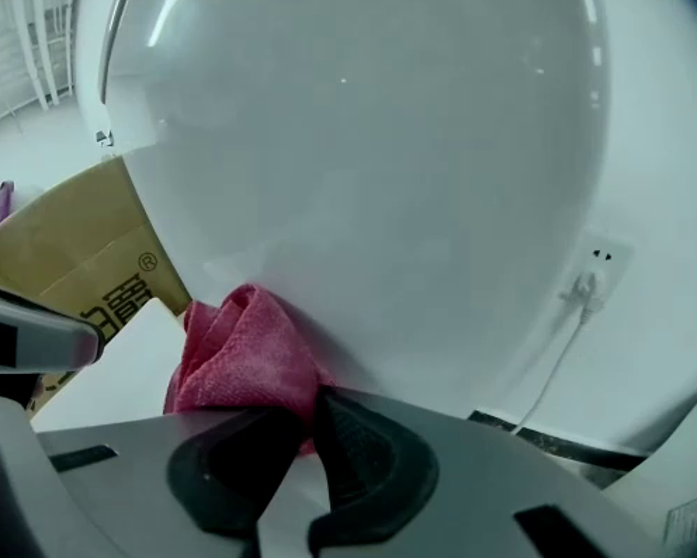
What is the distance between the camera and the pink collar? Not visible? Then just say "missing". missing
